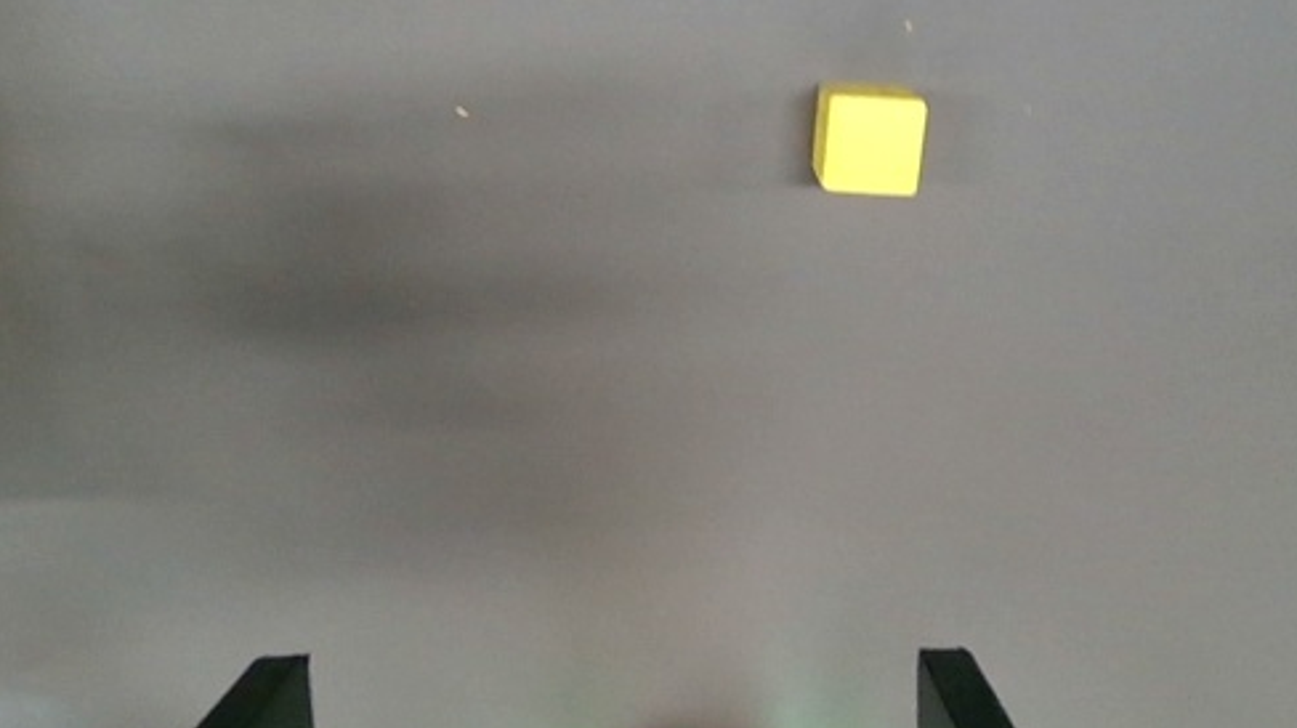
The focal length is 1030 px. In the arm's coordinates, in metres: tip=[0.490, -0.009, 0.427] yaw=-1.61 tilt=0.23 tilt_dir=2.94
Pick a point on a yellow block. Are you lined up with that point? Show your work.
Yellow block: pixel (870, 126)
Going straight down, the gripper lands at: (684, 144)
Offset right in the picture ≈ 0.095 m
Offset up in the picture ≈ 0.018 m
Picture right, in the arm's axes = (cos(yaw), sin(yaw)) = (cos(-1.61), sin(-1.61)) = (-0.039, -0.999)
Picture up, in the arm's axes = (-sin(yaw), cos(yaw)) = (0.999, -0.039)
Move = offset right × picture right + offset up × picture up = 0.095 × (-0.039, -0.999) + 0.018 × (0.999, -0.039) = (0.014, -0.096) m
New position = tip + move = (0.490, -0.009) + (0.014, -0.096) = (0.504, -0.105) m
Length of the move = √(0.014² + (-0.096)²) = 0.097 m
Lined up (within 0.02 m)? 0.097 ≥ 0.02, so no
